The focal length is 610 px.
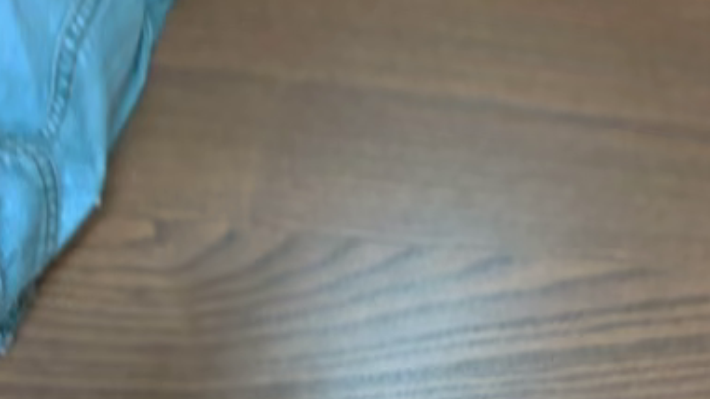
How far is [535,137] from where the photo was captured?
351mm

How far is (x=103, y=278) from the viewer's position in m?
0.296

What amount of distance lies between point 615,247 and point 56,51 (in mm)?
298

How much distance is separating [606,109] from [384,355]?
201 mm

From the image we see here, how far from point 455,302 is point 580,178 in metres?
0.107

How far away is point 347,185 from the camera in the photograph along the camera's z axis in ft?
1.073

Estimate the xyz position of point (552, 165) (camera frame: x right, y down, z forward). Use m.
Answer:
(0.114, -0.020, 0.347)

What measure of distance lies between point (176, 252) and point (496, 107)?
0.196m

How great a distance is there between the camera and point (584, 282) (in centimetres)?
32.7

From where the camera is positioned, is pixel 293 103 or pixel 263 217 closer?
pixel 263 217

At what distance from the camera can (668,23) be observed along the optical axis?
1.279 feet

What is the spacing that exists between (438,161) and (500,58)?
0.261ft

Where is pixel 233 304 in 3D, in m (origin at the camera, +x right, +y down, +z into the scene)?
(-0.060, 0.052, 0.300)

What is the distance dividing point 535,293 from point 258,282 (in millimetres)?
147

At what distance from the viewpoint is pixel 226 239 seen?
0.310 metres

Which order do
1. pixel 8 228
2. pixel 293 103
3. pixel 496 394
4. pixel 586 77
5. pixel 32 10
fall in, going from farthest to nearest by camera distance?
1. pixel 586 77
2. pixel 293 103
3. pixel 496 394
4. pixel 32 10
5. pixel 8 228

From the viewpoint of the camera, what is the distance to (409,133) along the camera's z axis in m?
0.341

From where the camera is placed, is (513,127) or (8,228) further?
(513,127)

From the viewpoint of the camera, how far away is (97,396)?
279 millimetres

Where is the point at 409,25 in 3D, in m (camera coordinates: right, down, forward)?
(0.032, -0.103, 0.363)

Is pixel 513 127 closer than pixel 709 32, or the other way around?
pixel 513 127

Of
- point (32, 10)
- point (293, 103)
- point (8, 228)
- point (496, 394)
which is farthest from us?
point (293, 103)

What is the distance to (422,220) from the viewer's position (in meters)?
0.326
